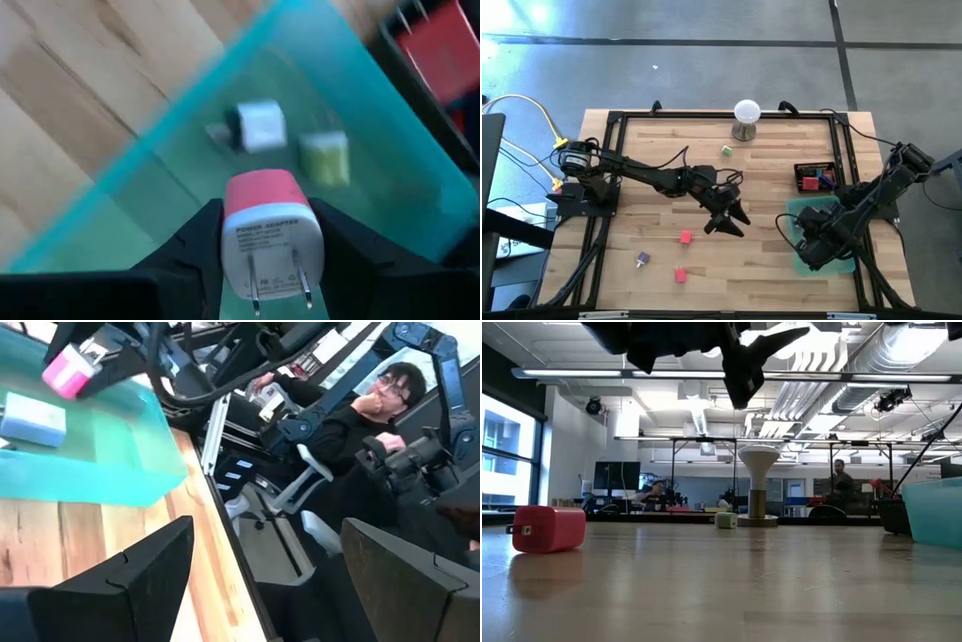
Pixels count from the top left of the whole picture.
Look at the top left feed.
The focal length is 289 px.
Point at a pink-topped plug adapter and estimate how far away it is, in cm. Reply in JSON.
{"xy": [271, 233], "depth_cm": 7.9}
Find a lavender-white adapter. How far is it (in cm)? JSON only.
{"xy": [259, 124], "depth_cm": 19.0}
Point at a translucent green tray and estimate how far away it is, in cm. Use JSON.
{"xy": [398, 178], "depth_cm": 24.2}
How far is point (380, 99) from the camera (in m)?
0.18
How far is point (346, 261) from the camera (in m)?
0.07
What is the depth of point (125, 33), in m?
0.20
